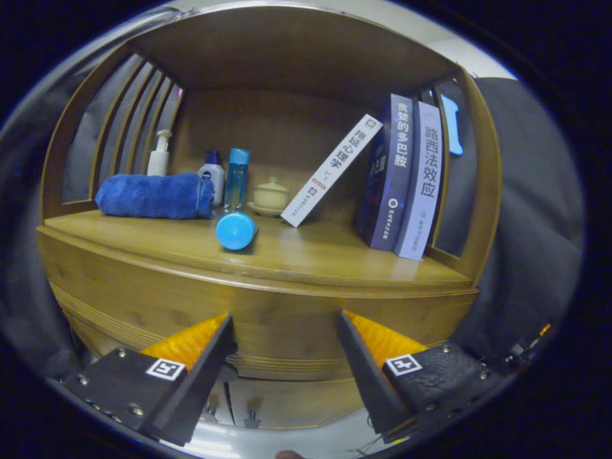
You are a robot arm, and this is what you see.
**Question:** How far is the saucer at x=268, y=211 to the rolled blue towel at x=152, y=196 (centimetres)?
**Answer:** 20.9 centimetres.

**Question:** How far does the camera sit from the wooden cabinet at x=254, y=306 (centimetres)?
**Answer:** 13.4 centimetres.

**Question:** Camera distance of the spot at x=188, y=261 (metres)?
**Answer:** 0.138 metres.

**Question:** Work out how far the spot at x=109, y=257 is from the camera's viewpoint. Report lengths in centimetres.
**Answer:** 11.2 centimetres.

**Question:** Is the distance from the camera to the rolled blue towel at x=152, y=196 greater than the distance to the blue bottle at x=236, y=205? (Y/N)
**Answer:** N.

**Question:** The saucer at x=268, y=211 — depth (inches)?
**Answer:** 14.9 inches.

